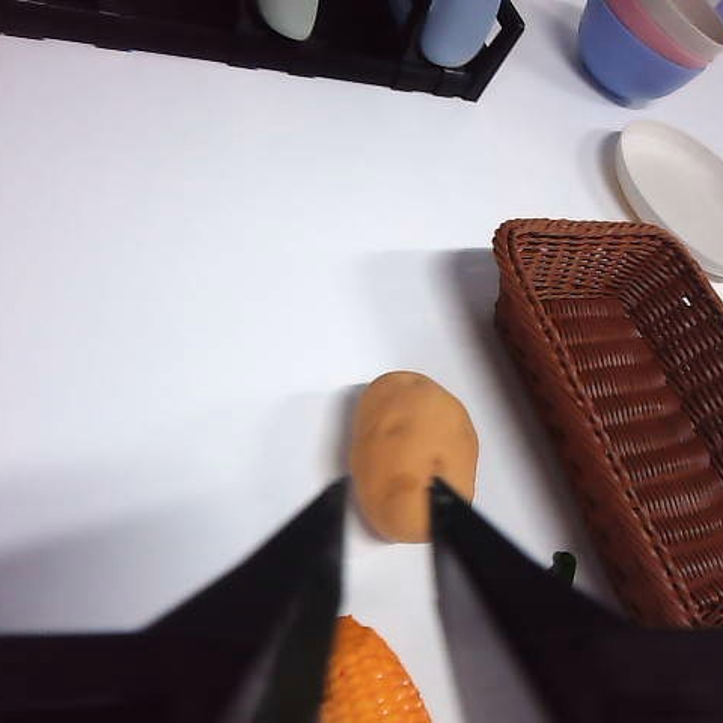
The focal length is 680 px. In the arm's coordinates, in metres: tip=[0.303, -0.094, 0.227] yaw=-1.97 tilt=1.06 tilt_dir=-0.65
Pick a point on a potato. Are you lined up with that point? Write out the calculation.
Potato: pixel (414, 454)
Spot straight below the gripper: (184, 704)
Gap right in the image ≈ 0.077 m
Gap up in the image ≈ 0.101 m
Image right, in the arm's axes = (cos(yaw), sin(yaw)) = (cos(-1.97), sin(-1.97)) = (-0.389, -0.921)
Image up, in the arm's axes = (-sin(yaw), cos(yaw)) = (0.921, -0.389)
Move = gap right × image right + gap up × image up = 0.077 × (-0.389, -0.921) + 0.101 × (0.921, -0.389) = (0.063, -0.110) m
New position = tip + move = (0.303, -0.094) + (0.063, -0.110) = (0.366, -0.204) m
Distance to move = √(0.063² + (-0.110)²) = 0.127 m
Lined up (within 0.02 m)? 0.127 ≥ 0.02, so no
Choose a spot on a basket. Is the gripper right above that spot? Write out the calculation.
Basket: pixel (580, 229)
Spot straight below the gripper: (184, 704)
Gap right in the image ≈ 0.186 m
Gap up in the image ≈ 0.275 m
Image right, in the arm's axes = (cos(yaw), sin(yaw)) = (cos(-1.97), sin(-1.97)) = (-0.389, -0.921)
Image up, in the arm's axes = (-sin(yaw), cos(yaw)) = (0.921, -0.389)
Move = gap right × image right + gap up × image up = 0.186 × (-0.389, -0.921) + 0.275 × (0.921, -0.389) = (0.181, -0.278) m
New position = tip + move = (0.303, -0.094) + (0.181, -0.278) = (0.484, -0.372) m
Distance to move = √(0.181² + (-0.278)²) = 0.332 m
Lined up (within 0.02 m)? 0.332 ≥ 0.02, so no
